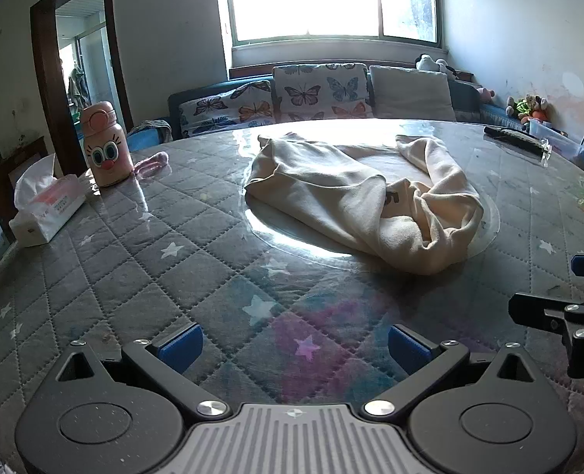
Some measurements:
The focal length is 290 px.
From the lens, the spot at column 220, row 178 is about 15.4 in away.
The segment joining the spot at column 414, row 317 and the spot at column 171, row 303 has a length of 7.0 in.
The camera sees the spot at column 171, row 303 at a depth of 8.0 in.
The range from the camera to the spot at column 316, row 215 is 10.4 in.
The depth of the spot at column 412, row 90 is 65.1 in.
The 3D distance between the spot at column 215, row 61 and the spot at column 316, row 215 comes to 77.9 in.
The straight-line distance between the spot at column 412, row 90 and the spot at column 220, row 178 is 71.2 in.
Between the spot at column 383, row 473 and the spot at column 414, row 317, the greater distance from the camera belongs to the spot at column 414, row 317.
